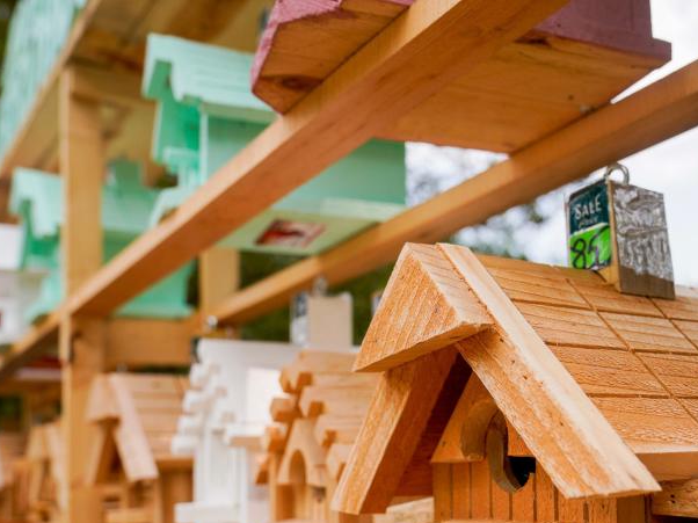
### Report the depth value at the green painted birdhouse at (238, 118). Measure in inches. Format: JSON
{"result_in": 38.9}

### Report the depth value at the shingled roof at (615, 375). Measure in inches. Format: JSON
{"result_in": 26.5}

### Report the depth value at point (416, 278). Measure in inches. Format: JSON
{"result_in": 27.0}

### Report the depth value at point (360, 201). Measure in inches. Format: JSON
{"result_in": 40.1}

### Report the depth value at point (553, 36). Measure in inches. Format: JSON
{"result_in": 28.8}

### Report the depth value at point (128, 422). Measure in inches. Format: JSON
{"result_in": 45.3}

